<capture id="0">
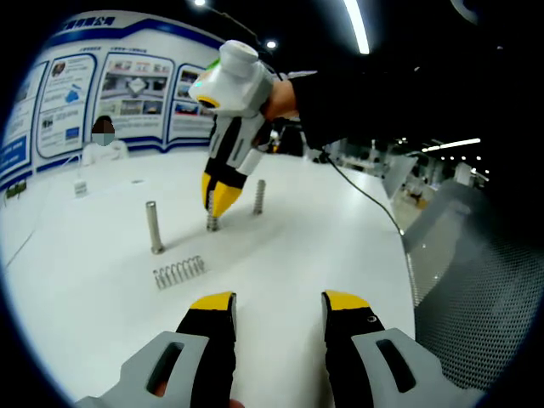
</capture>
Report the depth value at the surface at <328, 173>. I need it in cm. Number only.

94.9

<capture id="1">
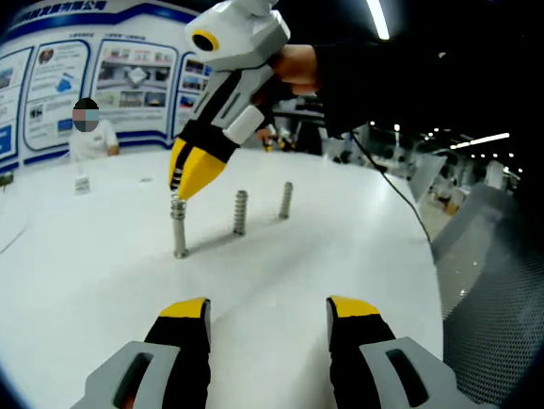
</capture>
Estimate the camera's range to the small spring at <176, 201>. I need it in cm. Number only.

16.9

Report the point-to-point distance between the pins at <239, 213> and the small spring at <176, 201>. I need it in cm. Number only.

8.9

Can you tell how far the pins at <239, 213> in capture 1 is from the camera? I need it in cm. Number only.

24.2

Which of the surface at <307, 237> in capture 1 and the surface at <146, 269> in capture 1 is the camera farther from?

surface at <307, 237> in capture 1

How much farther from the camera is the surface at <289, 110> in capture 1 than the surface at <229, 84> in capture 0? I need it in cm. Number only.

224.4

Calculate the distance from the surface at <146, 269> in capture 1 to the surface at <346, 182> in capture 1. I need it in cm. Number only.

70.0

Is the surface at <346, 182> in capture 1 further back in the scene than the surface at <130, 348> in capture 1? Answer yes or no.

Yes.

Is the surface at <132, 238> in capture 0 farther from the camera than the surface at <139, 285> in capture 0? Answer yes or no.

Yes.

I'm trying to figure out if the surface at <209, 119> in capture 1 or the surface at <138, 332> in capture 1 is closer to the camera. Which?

surface at <138, 332> in capture 1

